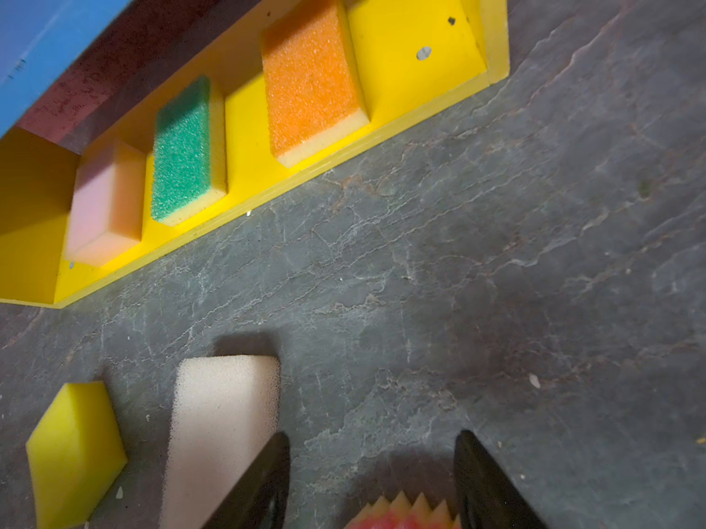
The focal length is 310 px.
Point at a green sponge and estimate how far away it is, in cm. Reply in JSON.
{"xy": [190, 148], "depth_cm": 26.5}
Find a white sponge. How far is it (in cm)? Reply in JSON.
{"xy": [224, 420], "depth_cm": 19.1}
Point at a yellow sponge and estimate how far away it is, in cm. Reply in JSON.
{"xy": [75, 447], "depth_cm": 24.7}
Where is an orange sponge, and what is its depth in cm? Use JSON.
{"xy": [314, 96], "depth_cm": 21.3}
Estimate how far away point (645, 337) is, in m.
0.13
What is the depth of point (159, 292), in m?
0.29
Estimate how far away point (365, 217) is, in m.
0.21
